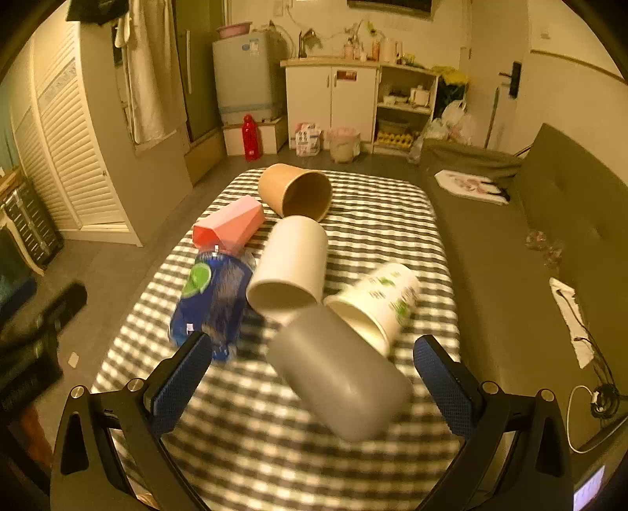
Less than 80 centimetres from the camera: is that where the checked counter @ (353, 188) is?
yes
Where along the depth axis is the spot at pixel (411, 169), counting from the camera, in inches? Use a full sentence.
The z-distance from the camera to the spot at pixel (411, 169) is 65.3 inches.
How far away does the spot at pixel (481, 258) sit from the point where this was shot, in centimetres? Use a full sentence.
The distance between the lens and the spot at pixel (481, 258) is 59.0 centimetres.
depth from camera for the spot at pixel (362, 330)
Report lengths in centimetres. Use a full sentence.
The estimated depth of the spot at pixel (362, 330) from the camera is 19.0 centimetres.
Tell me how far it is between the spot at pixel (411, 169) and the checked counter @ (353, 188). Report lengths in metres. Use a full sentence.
distance from the spot at pixel (411, 169) to the checked counter @ (353, 188) is roughly 1.518 metres
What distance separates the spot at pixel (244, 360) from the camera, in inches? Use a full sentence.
The spot at pixel (244, 360) lies at roughly 8.6 inches from the camera.
